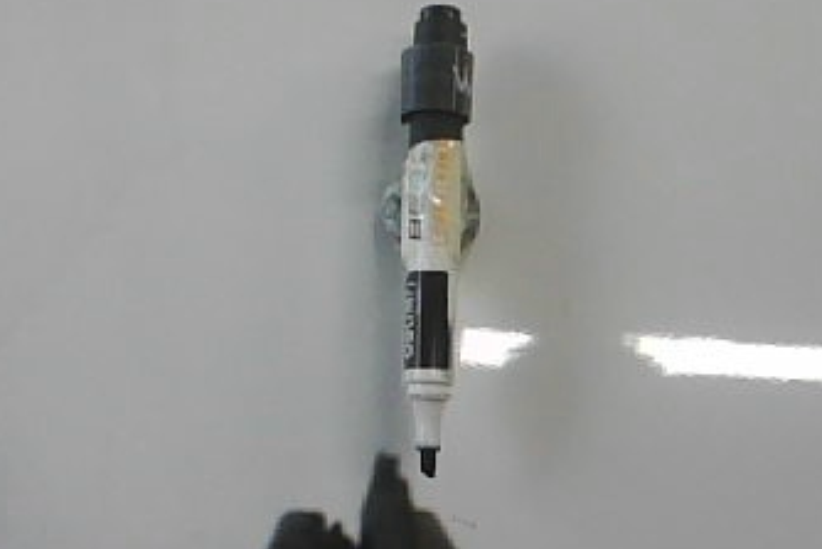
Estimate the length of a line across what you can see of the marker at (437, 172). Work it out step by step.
Real span ≈ 13.6 cm
Edges: (432, 476), (440, 6)
Apparent span = √((440 - 432)² + (476 - 6)²) = 470 px
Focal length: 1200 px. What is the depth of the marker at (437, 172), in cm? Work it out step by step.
Distance = focal length × real span / apparent span = 1200 × 13.6 / 470 = 34.7 cm
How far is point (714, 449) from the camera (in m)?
0.361
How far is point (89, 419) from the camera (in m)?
0.365
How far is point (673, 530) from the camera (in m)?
0.358
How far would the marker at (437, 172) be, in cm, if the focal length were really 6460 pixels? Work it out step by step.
Distance = focal length × real span / apparent span = 6460 × 13.6 / 470 = 186.9 cm
